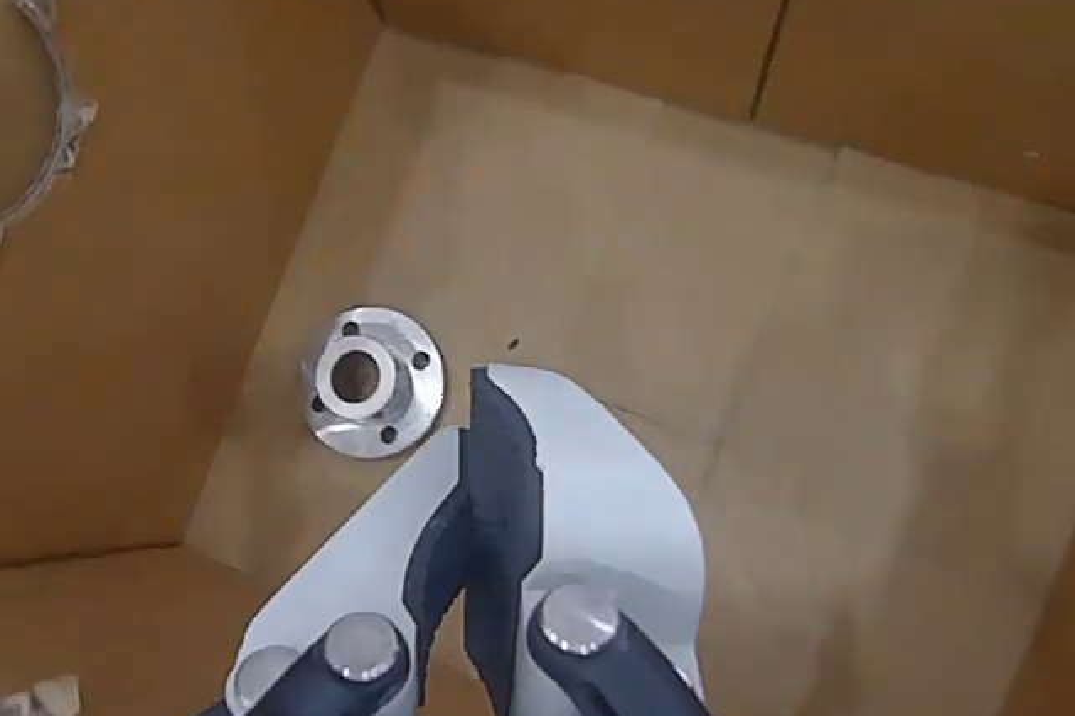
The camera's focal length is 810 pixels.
Query: What's the minimum gripper opening that fits around the round metal flange at (371,386)? Write numbers in words.
Result: Five centimetres
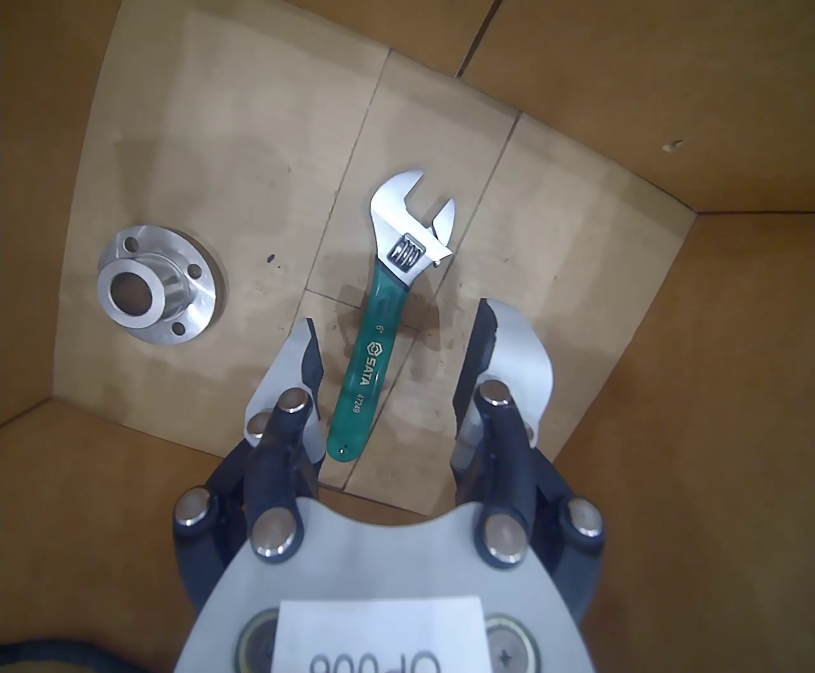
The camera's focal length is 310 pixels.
Query: What's the minimum gripper opening that fits around the round steel flange at (156,286)? Write numbers in words.
Result: Five centimetres
